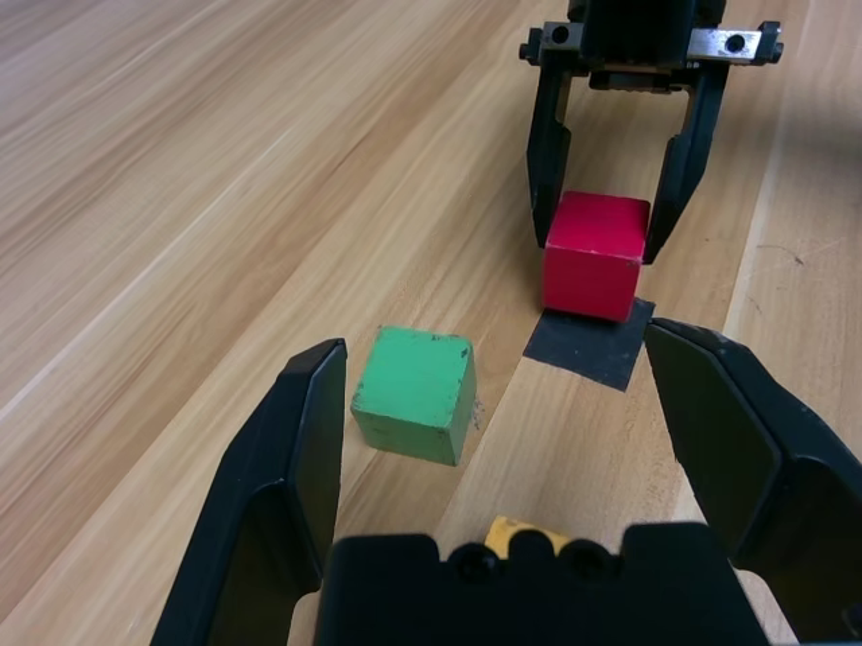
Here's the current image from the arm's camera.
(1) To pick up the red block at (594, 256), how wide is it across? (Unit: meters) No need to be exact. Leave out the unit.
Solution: 0.04
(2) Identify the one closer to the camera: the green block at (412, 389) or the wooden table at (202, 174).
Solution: green block
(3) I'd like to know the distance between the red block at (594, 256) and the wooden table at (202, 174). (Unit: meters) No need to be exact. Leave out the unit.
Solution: 0.27
